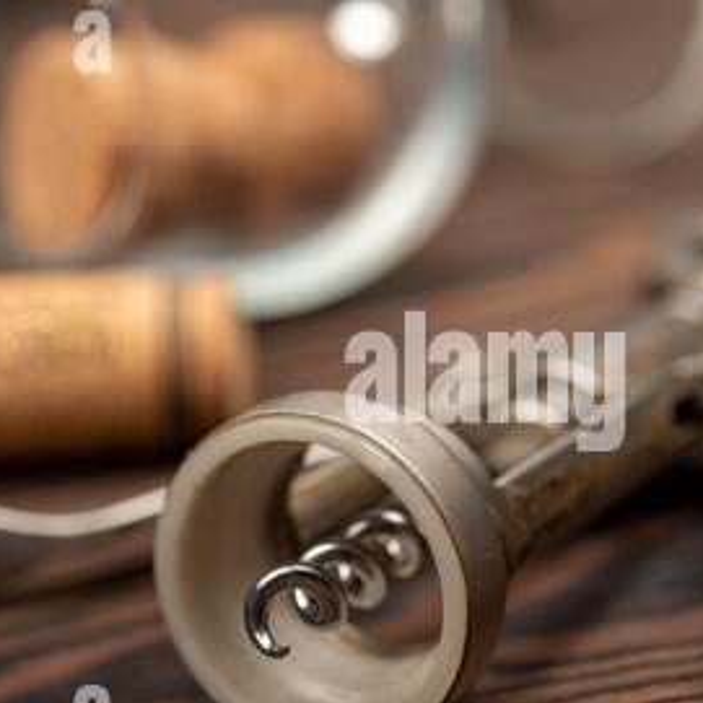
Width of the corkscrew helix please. That'd be about 0.7 centimetres.
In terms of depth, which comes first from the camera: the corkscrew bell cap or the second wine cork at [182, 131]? It's the corkscrew bell cap.
